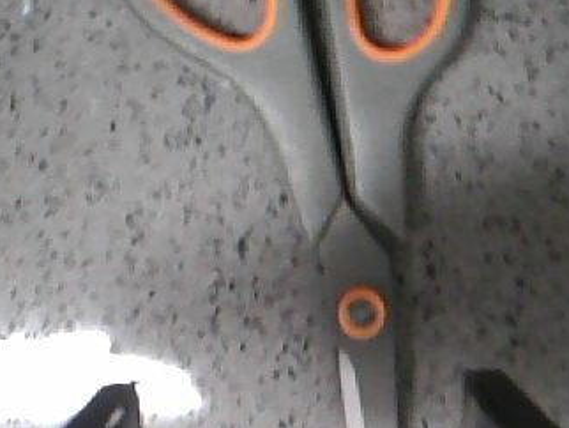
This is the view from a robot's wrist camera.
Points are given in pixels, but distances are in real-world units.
- pixel [212, 140] / pixel [363, 347] distance: 58 mm.
- pixel [361, 266] / pixel [516, 241] distance: 38 mm.
- pixel [209, 345] / pixel [260, 237] distance: 28 mm.
- pixel [363, 347] depth (from camera): 193 mm.
- pixel [516, 241] depth (from camera): 200 mm.
- pixel [361, 266] distance from lens: 192 mm.
- pixel [209, 345] depth (from camera): 202 mm.
